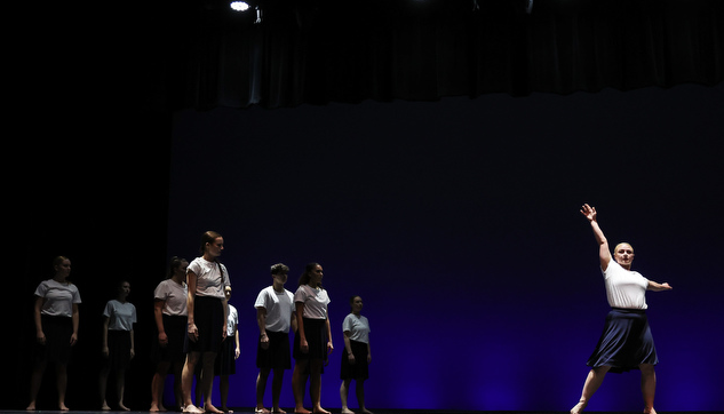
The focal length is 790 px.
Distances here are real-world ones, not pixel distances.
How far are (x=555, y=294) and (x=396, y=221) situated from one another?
1980 mm

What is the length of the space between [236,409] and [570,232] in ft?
13.9

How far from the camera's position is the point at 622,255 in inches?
241

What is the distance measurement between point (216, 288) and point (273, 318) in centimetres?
89

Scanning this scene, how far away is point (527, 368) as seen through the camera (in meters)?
8.62

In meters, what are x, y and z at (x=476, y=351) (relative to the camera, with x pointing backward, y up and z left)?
(-8.77, -1.61, -1.27)

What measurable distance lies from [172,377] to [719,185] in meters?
6.69

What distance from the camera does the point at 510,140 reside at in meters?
9.20

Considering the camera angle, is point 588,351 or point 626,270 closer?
point 626,270

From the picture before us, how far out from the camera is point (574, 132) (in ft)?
29.7

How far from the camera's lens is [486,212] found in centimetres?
908

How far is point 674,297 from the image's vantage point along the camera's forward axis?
27.8ft

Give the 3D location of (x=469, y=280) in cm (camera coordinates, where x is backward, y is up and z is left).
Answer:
(-895, -84, -122)

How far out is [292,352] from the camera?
7555mm

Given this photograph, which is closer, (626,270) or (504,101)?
(626,270)

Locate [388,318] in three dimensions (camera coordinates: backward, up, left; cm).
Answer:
(-905, -128, -30)

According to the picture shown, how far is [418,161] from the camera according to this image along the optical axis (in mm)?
9376

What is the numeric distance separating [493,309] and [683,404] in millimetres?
2164

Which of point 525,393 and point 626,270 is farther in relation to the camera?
point 525,393

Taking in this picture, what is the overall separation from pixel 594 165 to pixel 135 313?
17.4 ft

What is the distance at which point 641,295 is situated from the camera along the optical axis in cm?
596
